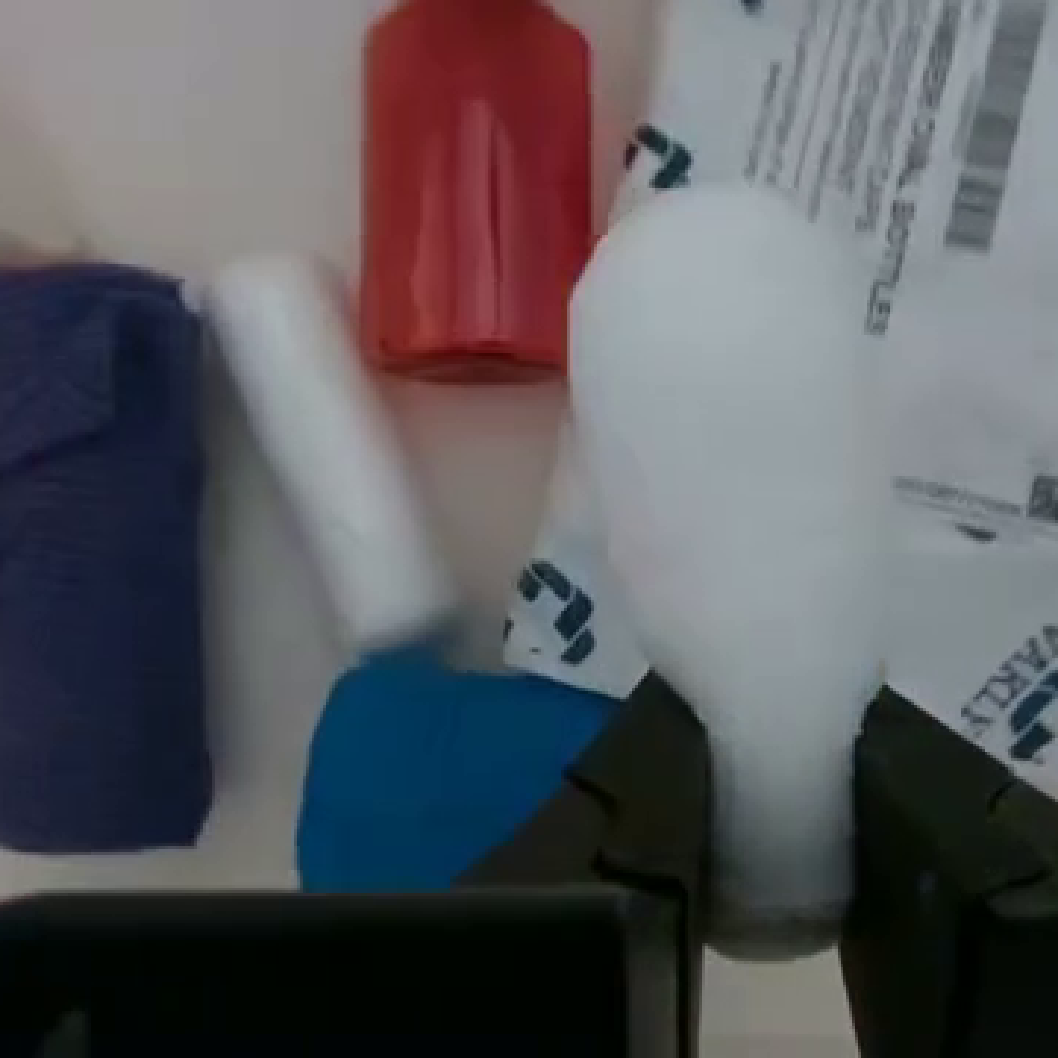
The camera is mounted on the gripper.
The white cylinder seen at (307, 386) stays where it is. Does the dark blue bandage roll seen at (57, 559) need to be moved left or right to reach it?

right

Is the white cylinder less than 11 mm wide from edge to edge? (yes/no)

no

what sideways direction should the white printed packet move in to be centred in the image horizontally?

left

